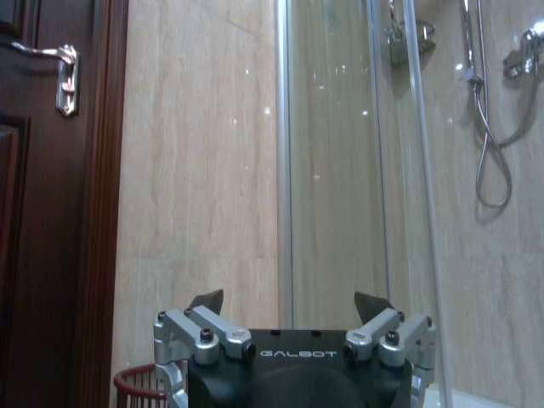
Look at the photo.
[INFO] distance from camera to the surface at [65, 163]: 61.7cm
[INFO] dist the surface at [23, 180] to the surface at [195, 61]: 46.0cm
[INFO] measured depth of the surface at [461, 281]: 89.6cm
